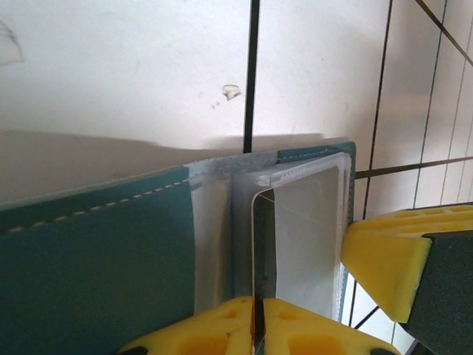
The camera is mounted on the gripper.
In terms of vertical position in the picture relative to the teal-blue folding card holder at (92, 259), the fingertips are further down.
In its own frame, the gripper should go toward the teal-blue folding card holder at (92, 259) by 3.1 cm left and 3.5 cm up.
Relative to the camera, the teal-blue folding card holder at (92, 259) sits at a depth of 6.0 cm.
